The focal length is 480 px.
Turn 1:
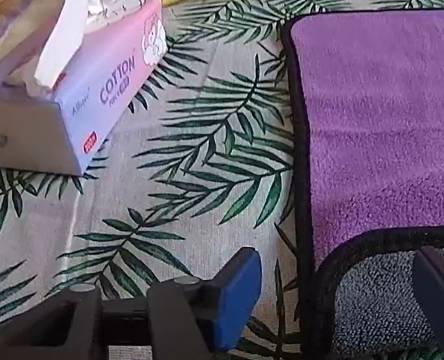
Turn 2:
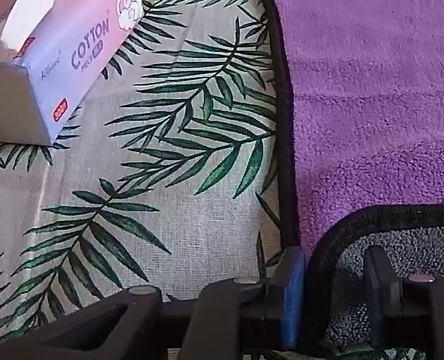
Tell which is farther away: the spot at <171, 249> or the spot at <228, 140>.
the spot at <228, 140>
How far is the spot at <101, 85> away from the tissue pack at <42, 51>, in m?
~0.064 metres
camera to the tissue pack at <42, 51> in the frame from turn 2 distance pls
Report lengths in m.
~0.232 metres
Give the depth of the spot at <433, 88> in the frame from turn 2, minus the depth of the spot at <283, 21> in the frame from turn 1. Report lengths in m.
-0.161 metres
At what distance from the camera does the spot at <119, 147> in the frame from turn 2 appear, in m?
~0.247 metres
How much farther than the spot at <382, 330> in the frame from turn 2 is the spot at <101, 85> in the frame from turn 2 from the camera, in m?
~0.199 metres
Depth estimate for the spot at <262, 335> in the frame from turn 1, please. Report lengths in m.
~0.183 metres
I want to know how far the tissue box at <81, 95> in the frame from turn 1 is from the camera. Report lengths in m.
~0.261 metres
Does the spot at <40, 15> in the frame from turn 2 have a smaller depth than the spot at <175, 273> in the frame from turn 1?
no
